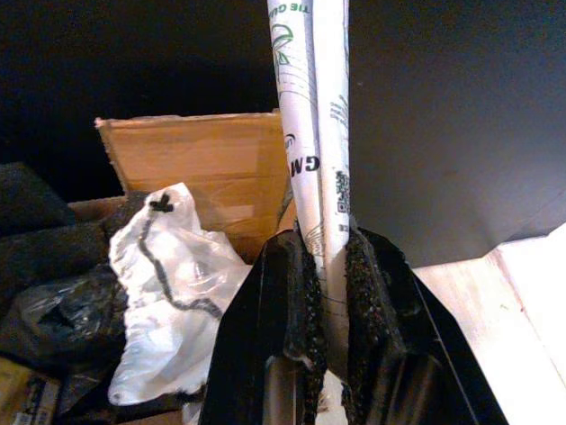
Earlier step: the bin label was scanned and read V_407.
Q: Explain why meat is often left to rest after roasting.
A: Resting lets the juices settle back through the meat so it stays moist when cut.
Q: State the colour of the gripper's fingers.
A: The gripper's fingers are black.
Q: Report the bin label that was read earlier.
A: V_407
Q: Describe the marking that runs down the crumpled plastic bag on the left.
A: a dark wavy line
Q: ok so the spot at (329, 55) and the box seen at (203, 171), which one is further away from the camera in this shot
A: box seen at (203, 171)
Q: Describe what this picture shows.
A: A black gripper holds a rolled or folded white printed bag, with an open cardboard box containing a crumpled white plastic bag and dark items behind it.
